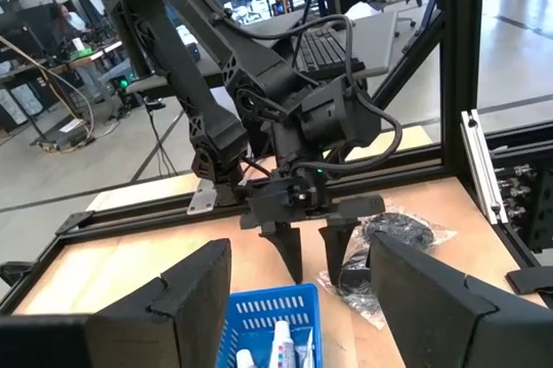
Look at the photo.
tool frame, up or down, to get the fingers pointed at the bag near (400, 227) down
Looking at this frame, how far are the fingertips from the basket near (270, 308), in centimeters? 27.4 cm
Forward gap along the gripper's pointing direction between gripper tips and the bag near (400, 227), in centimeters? 29.2 cm
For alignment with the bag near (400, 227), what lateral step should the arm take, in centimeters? right: 16.2 cm
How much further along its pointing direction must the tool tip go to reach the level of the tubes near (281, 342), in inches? 6.5 in
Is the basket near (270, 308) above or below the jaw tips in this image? below
